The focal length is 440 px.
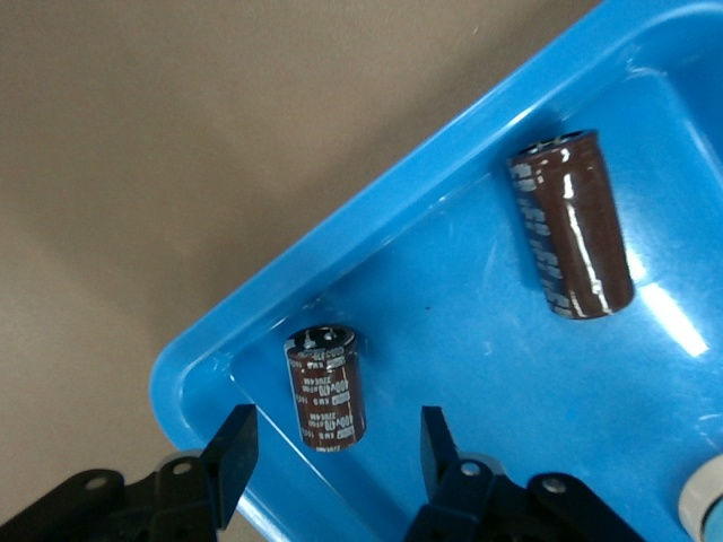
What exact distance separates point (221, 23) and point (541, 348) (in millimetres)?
184

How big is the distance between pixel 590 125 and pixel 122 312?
0.717ft

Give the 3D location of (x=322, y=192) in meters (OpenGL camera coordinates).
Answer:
(-0.018, 0.034, -0.181)

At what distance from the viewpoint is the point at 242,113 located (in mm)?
174

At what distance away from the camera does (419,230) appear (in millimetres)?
179

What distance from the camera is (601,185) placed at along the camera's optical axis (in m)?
0.14

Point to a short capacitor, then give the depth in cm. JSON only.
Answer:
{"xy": [325, 386], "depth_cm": 17.3}

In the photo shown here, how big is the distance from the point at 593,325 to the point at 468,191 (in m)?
0.08

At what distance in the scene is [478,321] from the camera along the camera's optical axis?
0.19m

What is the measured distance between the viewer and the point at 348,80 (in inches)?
6.54

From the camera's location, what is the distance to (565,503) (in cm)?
9.9

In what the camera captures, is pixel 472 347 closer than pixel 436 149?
No

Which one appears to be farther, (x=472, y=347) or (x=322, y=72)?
(x=472, y=347)

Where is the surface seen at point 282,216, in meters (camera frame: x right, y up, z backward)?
(-0.035, 0.025, -0.186)

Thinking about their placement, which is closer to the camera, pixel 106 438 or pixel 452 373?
pixel 452 373

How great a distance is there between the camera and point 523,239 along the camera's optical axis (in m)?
0.17

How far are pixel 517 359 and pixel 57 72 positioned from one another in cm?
22.8

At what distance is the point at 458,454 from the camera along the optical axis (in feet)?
0.41
